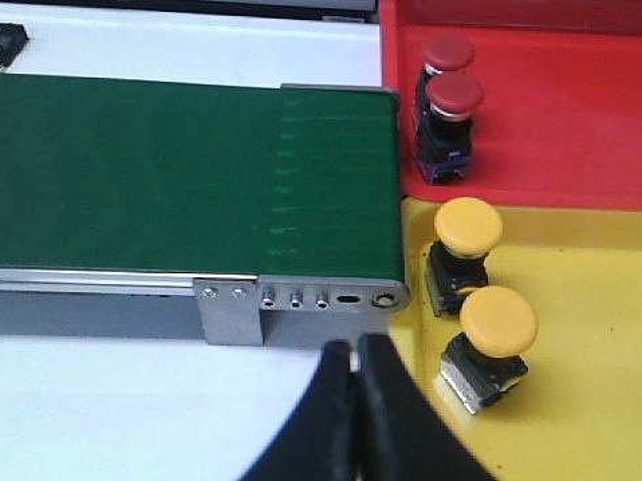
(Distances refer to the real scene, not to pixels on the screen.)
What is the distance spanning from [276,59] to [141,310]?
0.252 metres

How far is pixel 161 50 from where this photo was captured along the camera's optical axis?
1.843 ft

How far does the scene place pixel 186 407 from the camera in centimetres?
37.7

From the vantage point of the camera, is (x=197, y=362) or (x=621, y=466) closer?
(x=621, y=466)

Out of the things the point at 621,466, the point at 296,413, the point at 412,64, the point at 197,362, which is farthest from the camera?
the point at 412,64

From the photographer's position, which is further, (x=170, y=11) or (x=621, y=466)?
(x=170, y=11)

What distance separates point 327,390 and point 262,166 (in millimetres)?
305

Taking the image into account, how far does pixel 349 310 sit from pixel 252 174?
98 mm

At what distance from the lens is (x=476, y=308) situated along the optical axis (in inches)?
12.67

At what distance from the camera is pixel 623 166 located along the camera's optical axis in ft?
1.570

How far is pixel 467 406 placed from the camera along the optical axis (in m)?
0.366

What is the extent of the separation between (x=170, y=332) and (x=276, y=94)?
6.43 inches

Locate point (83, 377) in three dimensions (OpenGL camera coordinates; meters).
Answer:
(-0.134, -0.077, -0.388)

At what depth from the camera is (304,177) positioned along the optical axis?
38.5 cm

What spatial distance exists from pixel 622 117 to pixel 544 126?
0.216 ft

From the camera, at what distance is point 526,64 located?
1.801 ft

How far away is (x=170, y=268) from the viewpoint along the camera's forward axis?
34.7cm

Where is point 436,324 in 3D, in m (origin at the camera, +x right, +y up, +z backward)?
(0.070, -0.051, -0.402)

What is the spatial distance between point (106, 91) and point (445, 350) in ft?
0.866

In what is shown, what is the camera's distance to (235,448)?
364mm

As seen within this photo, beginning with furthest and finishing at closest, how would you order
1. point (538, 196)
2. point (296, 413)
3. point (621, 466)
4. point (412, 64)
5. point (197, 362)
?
point (412, 64) → point (538, 196) → point (197, 362) → point (621, 466) → point (296, 413)

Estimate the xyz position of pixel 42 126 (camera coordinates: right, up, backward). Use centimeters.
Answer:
(-16.7, 6.9, -40.6)

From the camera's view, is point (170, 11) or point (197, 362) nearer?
point (197, 362)
